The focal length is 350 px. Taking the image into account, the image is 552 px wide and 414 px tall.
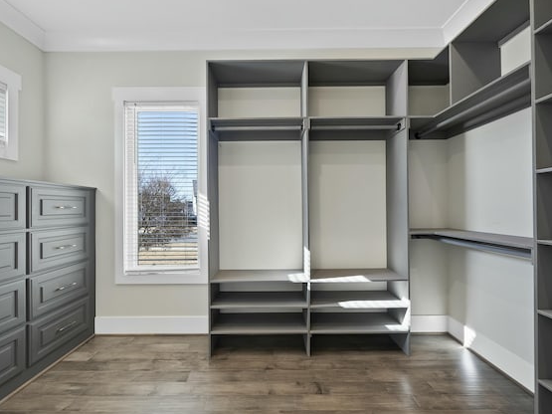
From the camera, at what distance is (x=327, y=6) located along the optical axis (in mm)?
2818

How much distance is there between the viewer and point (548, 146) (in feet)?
5.56

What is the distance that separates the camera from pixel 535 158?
170 centimetres

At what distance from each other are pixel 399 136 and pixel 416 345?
1.77 m

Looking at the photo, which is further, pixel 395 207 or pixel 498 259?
pixel 395 207

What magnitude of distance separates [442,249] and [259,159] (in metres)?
1.88

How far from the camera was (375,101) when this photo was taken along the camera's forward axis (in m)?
3.24

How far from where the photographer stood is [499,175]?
2479 millimetres

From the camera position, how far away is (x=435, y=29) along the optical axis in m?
3.19

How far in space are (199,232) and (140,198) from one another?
25.5 inches

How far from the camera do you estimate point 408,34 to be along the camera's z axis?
320cm

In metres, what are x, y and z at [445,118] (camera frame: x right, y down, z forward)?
(1.32, -0.69, 2.73)

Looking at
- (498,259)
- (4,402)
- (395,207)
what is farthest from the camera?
(395,207)

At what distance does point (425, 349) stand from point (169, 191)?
104 inches

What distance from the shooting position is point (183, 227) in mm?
3256

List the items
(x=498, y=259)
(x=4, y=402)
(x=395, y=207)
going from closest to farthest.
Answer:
(x=4, y=402) < (x=498, y=259) < (x=395, y=207)

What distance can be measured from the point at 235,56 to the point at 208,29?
1.07 ft

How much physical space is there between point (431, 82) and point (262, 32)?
5.30 feet

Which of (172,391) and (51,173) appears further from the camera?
(51,173)

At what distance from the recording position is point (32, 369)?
2387mm

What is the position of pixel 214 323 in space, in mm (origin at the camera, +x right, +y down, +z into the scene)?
(-516, 976, 2879)

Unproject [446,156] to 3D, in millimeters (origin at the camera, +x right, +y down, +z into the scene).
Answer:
(1568, -463, 3230)

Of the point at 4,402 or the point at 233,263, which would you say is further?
the point at 233,263
